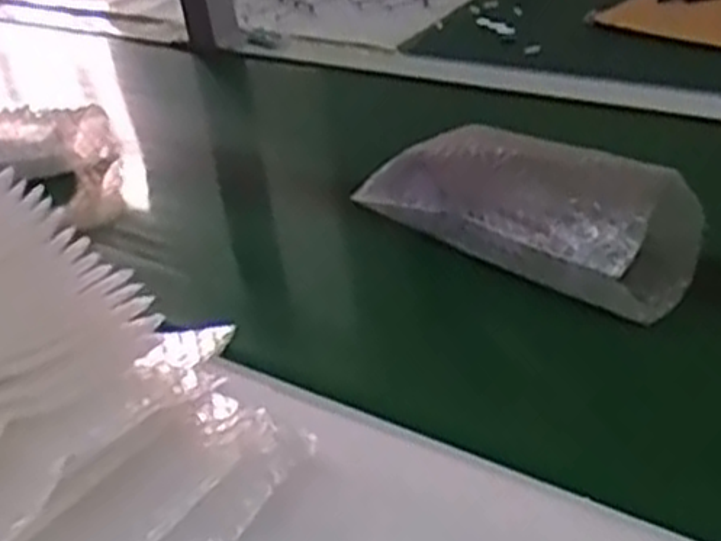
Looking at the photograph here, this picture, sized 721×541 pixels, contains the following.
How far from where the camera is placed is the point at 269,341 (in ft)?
3.470

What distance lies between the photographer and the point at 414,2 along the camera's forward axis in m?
1.083

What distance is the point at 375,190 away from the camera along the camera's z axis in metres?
0.692

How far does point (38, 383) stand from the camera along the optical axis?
491mm

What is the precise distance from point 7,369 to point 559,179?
1.024 ft

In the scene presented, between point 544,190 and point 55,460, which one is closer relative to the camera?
point 55,460

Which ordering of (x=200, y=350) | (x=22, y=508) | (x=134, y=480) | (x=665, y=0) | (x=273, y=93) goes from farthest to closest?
(x=273, y=93)
(x=665, y=0)
(x=200, y=350)
(x=134, y=480)
(x=22, y=508)

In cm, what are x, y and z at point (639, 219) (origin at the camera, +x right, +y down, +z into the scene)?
(14.6, -2.7, 55.4)

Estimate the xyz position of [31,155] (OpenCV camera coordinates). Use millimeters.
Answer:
(-258, -90, 813)

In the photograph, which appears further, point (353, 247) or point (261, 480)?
point (353, 247)

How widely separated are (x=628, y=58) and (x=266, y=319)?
433 millimetres

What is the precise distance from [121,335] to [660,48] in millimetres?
644

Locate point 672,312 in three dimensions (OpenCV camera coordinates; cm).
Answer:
(17.5, 2.3, 59.3)

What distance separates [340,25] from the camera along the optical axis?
1.084 metres

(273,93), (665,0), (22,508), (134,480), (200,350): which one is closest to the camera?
(22,508)

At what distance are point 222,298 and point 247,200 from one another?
106mm

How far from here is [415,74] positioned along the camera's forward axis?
0.979 meters

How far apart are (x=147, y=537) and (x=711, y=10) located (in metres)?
0.752

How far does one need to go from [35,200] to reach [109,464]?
0.164m

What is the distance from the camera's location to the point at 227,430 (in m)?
0.489

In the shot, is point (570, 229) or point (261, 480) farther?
point (570, 229)

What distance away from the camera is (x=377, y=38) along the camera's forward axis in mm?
1034

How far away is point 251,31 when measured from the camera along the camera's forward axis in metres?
1.087
